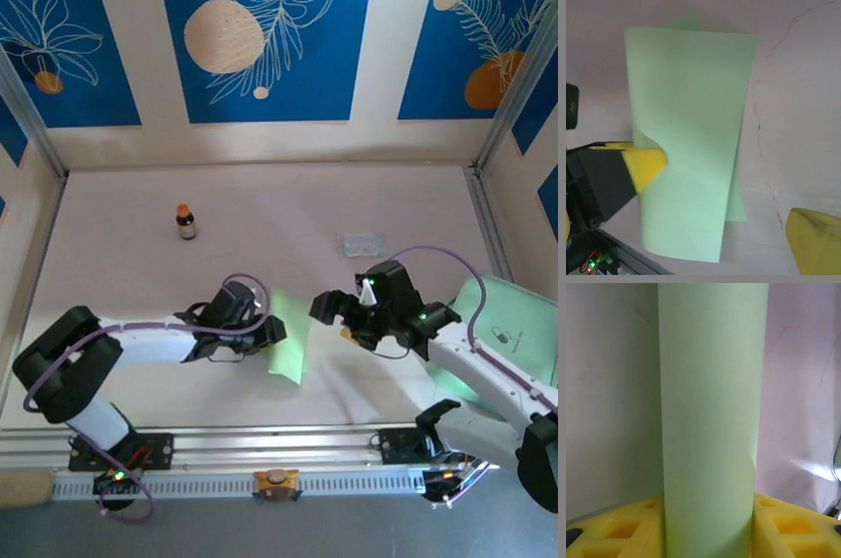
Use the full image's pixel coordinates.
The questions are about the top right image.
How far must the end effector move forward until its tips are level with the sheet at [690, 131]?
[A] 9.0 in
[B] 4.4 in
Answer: B
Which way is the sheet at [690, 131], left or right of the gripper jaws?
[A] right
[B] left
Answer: A
